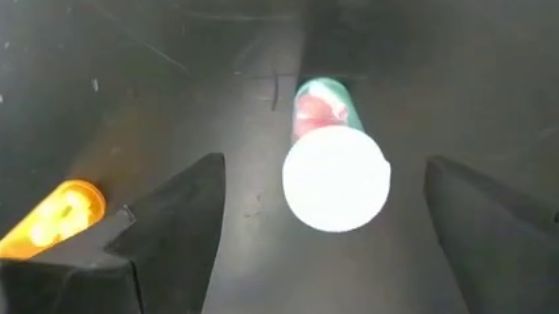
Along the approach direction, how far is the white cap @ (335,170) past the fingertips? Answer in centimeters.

0.7

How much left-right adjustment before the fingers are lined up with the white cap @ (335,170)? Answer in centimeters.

right 0.3

